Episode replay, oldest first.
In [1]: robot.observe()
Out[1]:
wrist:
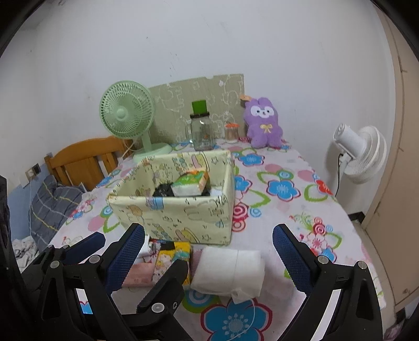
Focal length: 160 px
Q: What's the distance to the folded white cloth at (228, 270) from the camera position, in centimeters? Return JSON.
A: {"result_cm": 18.0}
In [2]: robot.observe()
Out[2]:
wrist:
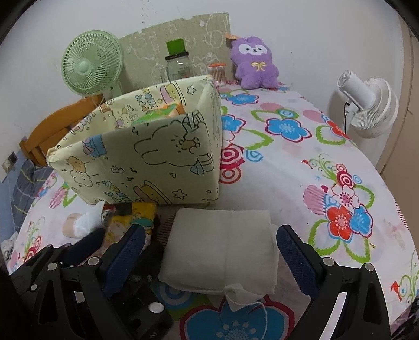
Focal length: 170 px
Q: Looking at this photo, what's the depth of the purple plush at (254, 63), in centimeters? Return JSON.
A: {"result_cm": 40.7}
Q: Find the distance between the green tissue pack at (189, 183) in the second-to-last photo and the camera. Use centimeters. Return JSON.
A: {"result_cm": 27.4}
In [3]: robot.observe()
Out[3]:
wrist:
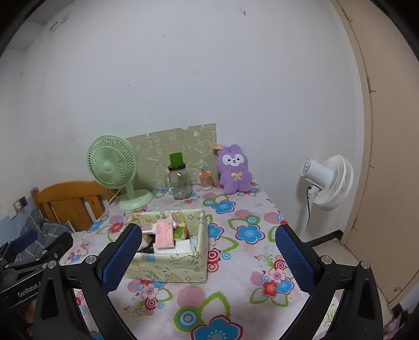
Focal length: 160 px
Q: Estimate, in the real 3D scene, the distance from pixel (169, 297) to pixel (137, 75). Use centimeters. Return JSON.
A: {"result_cm": 83.4}
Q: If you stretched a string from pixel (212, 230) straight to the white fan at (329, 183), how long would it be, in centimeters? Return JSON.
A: {"result_cm": 59.3}
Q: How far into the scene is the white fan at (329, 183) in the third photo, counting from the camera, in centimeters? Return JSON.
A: {"result_cm": 60.8}
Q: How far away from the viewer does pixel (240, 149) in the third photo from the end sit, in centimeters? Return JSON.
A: {"result_cm": 56.5}
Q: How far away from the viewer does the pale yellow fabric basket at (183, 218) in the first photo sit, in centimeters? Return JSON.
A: {"result_cm": 21.5}
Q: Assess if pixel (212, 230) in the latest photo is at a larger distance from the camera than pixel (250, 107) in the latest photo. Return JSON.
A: {"result": false}
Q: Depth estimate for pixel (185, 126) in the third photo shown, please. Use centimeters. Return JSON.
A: {"result_cm": 69.5}
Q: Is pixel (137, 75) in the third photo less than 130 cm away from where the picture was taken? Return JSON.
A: {"result": true}
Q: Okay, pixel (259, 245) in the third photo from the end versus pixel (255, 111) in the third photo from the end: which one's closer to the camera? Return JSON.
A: {"result": "pixel (259, 245) in the third photo from the end"}
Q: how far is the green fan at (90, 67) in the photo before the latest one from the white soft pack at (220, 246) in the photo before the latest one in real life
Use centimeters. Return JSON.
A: {"result_cm": 51.0}
